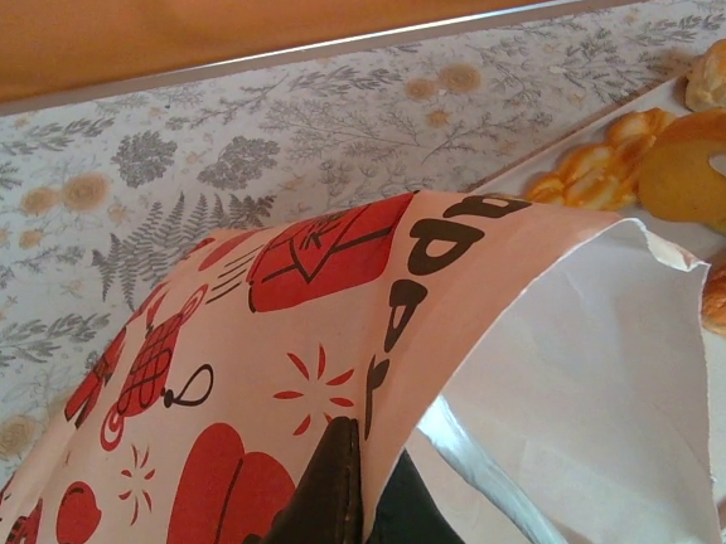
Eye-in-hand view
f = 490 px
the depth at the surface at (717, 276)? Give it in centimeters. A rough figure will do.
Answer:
35 cm
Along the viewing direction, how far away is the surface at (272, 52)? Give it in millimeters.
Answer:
503 mm
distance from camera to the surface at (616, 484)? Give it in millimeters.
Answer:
161 mm
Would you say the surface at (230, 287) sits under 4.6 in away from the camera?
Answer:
No
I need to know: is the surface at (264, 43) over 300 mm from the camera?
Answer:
Yes
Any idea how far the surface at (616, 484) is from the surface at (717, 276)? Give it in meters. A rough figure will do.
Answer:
0.26 m
